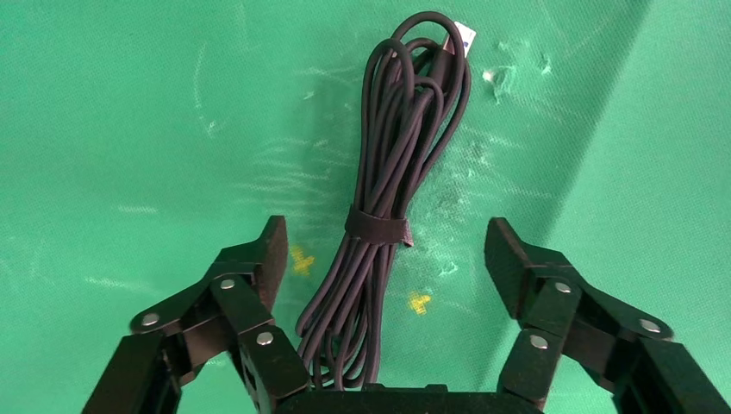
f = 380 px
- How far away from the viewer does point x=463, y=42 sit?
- ~13.2cm
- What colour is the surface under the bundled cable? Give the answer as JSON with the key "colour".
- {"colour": "green"}
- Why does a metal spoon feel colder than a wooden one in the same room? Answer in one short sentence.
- Metal conducts heat away from your hand faster than wood does.
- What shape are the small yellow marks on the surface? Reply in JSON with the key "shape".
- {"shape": "cross"}
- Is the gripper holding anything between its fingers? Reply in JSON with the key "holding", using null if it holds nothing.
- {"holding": null}
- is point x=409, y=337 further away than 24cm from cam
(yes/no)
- no
